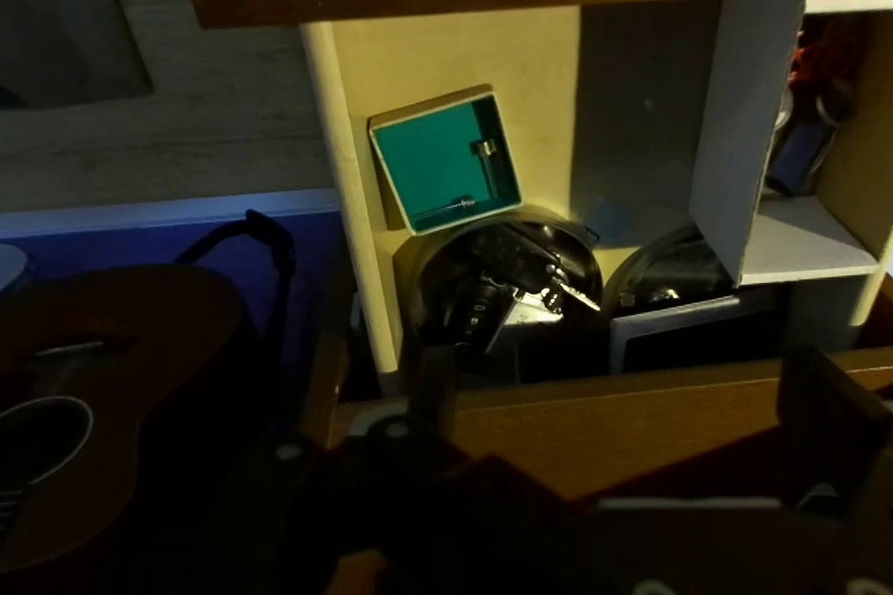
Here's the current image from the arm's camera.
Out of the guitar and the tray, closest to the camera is the tray.
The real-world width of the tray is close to 72 millimetres.
